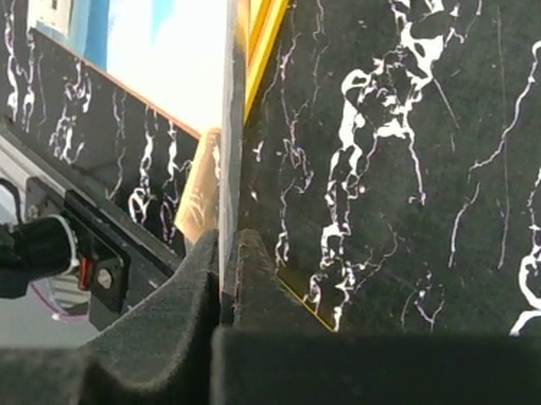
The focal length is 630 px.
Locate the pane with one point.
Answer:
(232, 104)

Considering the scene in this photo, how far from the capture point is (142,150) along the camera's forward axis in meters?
0.554

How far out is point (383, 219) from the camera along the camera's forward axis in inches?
15.38

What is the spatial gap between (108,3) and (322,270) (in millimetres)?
301

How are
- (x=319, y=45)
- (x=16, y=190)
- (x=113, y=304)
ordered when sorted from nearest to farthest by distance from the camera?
(x=319, y=45) → (x=113, y=304) → (x=16, y=190)

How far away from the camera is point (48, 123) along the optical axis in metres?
0.666

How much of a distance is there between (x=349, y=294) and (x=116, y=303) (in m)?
0.297

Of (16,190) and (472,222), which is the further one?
(16,190)

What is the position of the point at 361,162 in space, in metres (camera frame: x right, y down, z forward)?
(0.057, -0.026, 0.393)

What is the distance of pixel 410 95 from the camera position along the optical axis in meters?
0.360

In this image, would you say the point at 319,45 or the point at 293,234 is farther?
the point at 293,234

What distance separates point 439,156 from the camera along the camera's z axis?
356 millimetres

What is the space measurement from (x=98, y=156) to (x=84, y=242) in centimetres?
10.0

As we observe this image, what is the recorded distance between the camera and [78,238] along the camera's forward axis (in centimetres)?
65.7

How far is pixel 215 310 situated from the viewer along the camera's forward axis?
95 millimetres

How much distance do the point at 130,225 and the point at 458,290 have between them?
331mm

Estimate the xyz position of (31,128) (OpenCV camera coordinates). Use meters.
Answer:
(-0.271, -0.083, 0.698)

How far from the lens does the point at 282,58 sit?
1.378 ft
